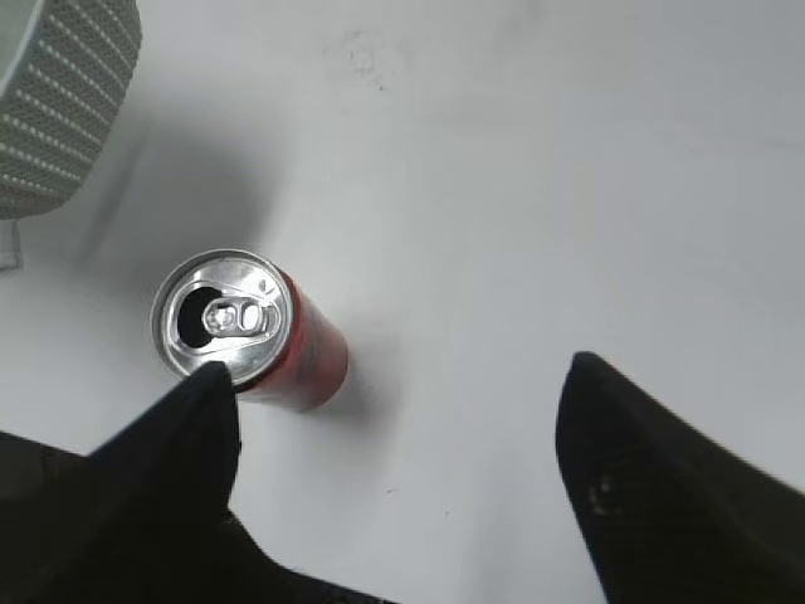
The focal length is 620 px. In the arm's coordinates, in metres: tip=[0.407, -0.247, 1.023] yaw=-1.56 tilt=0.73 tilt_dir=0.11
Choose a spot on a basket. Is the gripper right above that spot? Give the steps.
Basket: pixel (63, 102)
Where the gripper would land: (433, 449)
Error right in the image ≈ -0.144 m
Error up in the image ≈ 0.136 m
Image right, in the arm's axes = (cos(yaw), sin(yaw)) = (cos(-1.56), sin(-1.56)) = (0.011, -1.000)
Image up, in the arm's axes = (-sin(yaw), cos(yaw)) = (1.000, 0.011)
Move = error right × image right + error up × image up = -0.144 × (0.011, -1.000) + 0.136 × (1.000, 0.011) = (0.134, 0.145) m
Goal = tip + move = (0.407, -0.247) + (0.134, 0.145) = (0.541, -0.102) m
Distance to move = √(0.134² + 0.145²) = 0.197 m
Lined up (within 0.02 m)? 0.197 ≥ 0.02, so no
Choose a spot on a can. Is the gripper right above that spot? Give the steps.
Can: pixel (308, 359)
Where the gripper would land: (433, 449)
Error right in the image ≈ -0.050 m
Error up in the image ≈ 0.035 m
Image right, in the arm's axes = (cos(yaw), sin(yaw)) = (cos(-1.56), sin(-1.56)) = (0.011, -1.000)
Image up, in the arm's axes = (-sin(yaw), cos(yaw)) = (1.000, 0.011)
Move = error right × image right + error up × image up = -0.050 × (0.011, -1.000) + 0.035 × (1.000, 0.011) = (0.034, 0.050) m
Goal = tip + move = (0.407, -0.247) + (0.034, 0.050) = (0.441, -0.197) m
Distance to move = √(0.034² + 0.050²) = 0.060 m
Lined up (within 0.02 m)? 0.060 ≥ 0.02, so no
